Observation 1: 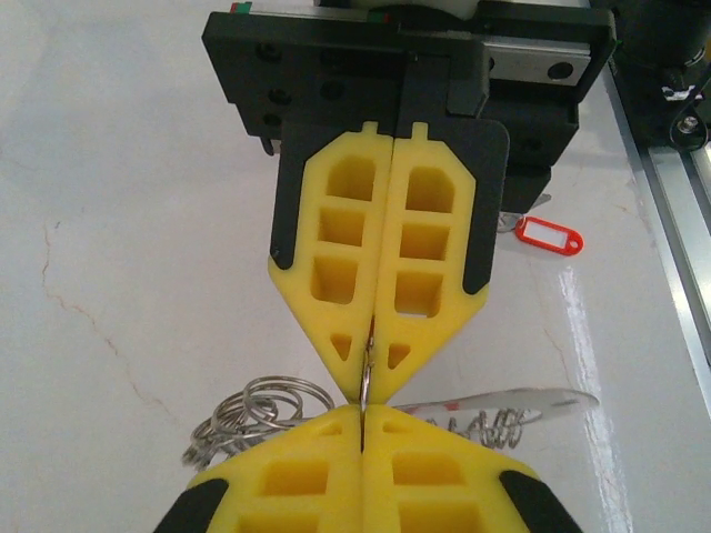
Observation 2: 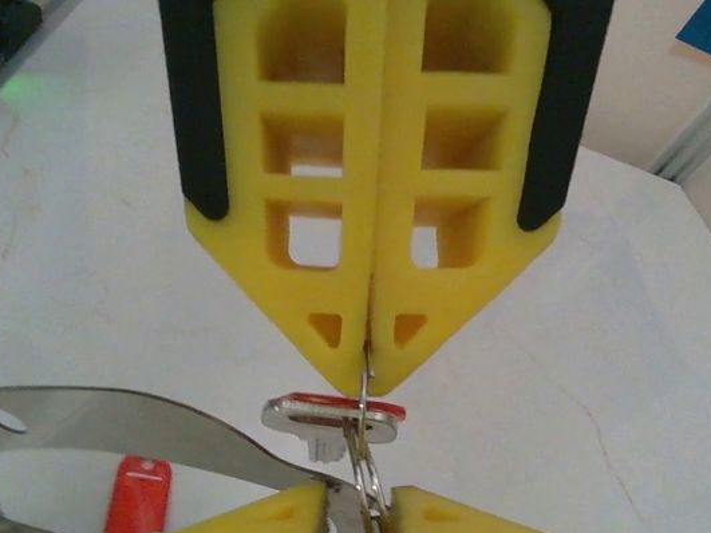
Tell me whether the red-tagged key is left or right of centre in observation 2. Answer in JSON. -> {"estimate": "left"}
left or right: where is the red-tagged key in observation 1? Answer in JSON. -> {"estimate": "right"}
